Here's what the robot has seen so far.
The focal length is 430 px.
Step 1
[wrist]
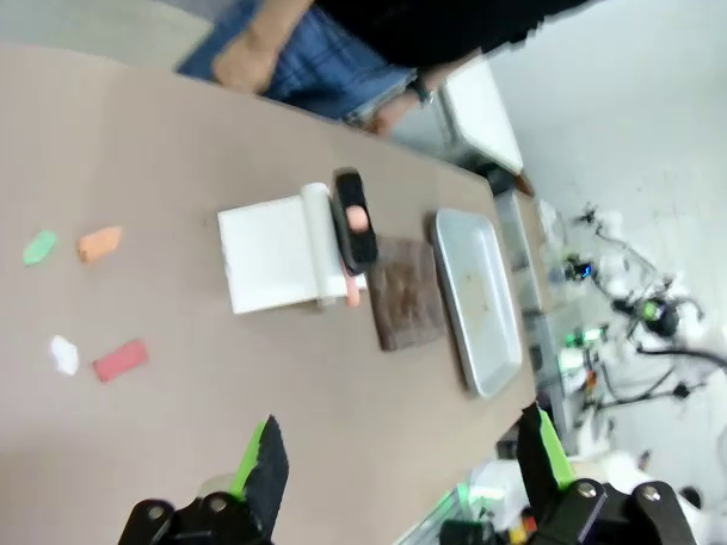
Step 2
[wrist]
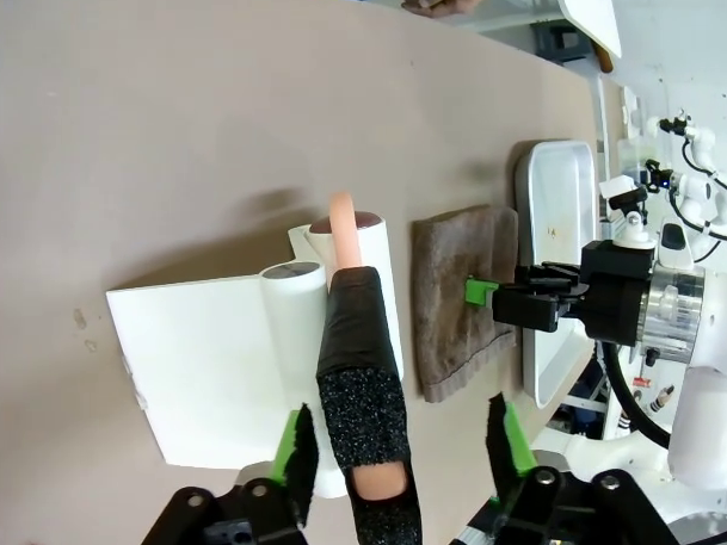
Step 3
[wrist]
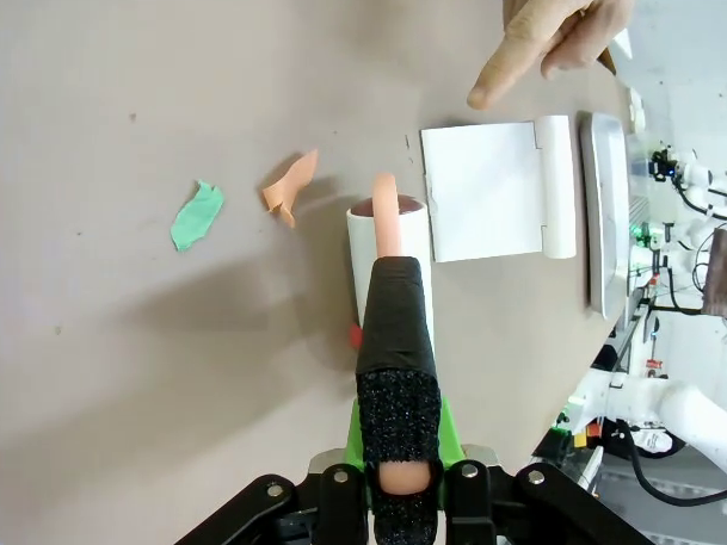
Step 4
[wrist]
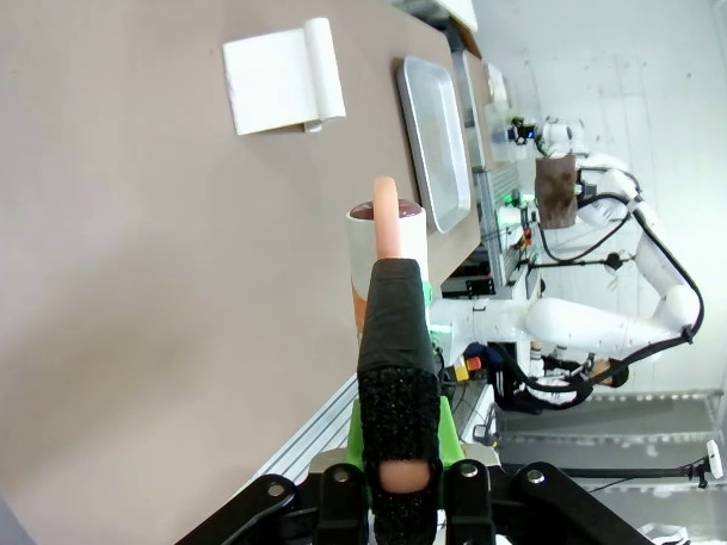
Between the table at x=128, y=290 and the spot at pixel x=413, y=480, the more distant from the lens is the table at x=128, y=290.
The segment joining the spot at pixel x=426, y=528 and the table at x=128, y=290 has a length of 30 cm.
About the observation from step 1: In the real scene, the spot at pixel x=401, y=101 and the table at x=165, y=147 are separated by 58 cm, point to point.
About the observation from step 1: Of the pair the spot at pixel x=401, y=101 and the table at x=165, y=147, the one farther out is the spot at pixel x=401, y=101.
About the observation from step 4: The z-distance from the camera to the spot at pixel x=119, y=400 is 29 cm.
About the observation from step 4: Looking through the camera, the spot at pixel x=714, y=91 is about 242 cm away.
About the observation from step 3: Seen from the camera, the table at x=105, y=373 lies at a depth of 16 cm.
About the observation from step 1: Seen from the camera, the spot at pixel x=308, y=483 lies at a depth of 42 cm.
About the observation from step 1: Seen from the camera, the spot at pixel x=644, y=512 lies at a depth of 7 cm.
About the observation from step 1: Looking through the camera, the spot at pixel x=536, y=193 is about 344 cm away.
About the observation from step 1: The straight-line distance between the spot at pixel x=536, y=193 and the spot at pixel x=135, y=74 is 354 cm.
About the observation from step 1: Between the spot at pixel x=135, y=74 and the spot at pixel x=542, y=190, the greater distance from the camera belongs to the spot at pixel x=542, y=190.
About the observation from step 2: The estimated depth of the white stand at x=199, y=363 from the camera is 19 cm.
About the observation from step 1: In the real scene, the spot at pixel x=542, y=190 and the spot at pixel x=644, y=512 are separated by 371 cm, point to point.
